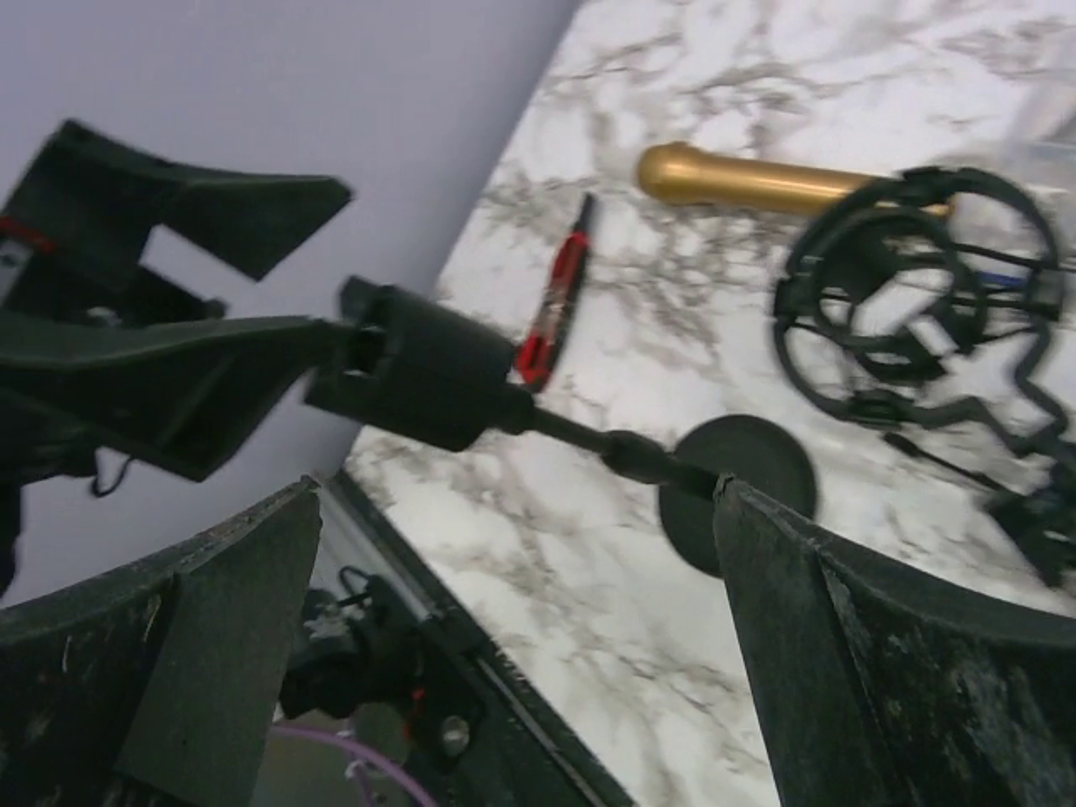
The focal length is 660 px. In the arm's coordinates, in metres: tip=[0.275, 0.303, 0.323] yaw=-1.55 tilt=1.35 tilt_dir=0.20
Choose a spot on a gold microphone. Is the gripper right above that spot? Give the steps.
Gold microphone: at (675, 172)
Where the gripper would land: (882, 610)
Gap right in the picture ~ -0.067 m
Gap up in the picture ~ 0.320 m
Picture right, in the arm's axes = (cos(yaw), sin(yaw)) = (cos(-1.55), sin(-1.55)) = (0.021, -1.000)
Picture up, in the arm's axes = (-sin(yaw), cos(yaw)) = (1.000, 0.021)
Move = gap right * picture right + gap up * picture up = -0.067 * (0.021, -1.000) + 0.320 * (1.000, 0.021) = (0.319, 0.074) m
New position = tip + move = (0.275, 0.303) + (0.319, 0.074) = (0.594, 0.377) m
Distance to move = sqrt(0.319**2 + 0.074**2) = 0.327 m
Lined up (within 0.02 m)? 0.327 >= 0.02, so no
